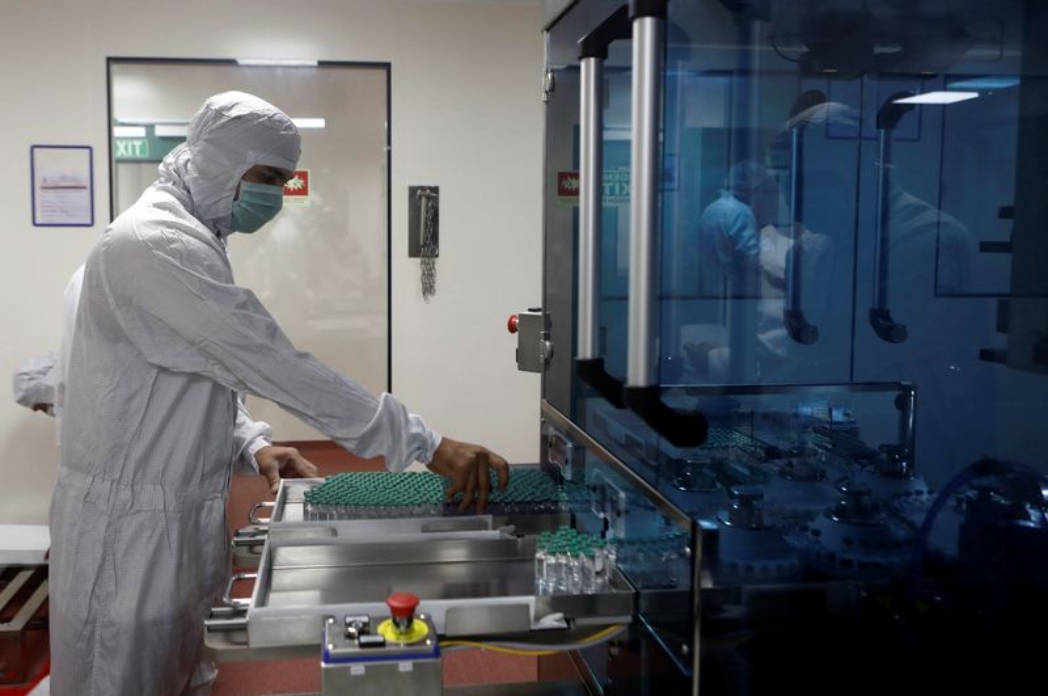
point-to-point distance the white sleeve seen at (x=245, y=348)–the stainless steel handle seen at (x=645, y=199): 3 feet
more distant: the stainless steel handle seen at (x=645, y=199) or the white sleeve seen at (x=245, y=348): The white sleeve
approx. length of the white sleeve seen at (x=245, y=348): 2 feet
